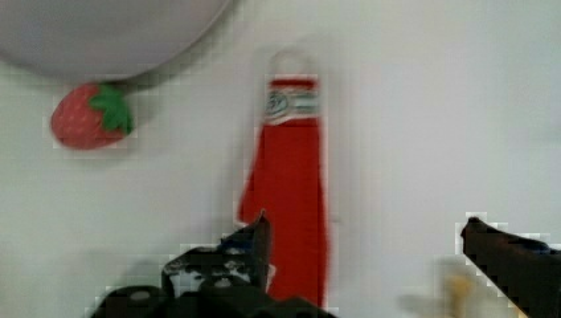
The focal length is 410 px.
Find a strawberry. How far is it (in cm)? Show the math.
Location: (91, 119)
Edges: (77, 87), (101, 146)
Apparent size = √((101 - 77)² + (146 - 87)²) = 64 px
Physical size ≈ 4.1 cm
Distance from the camera = focal length × physical size / apparent size = 410 × 4.1 / 64 = 26.3 cm
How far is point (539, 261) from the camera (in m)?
0.122
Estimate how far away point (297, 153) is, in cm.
26.6
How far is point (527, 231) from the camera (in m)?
0.269
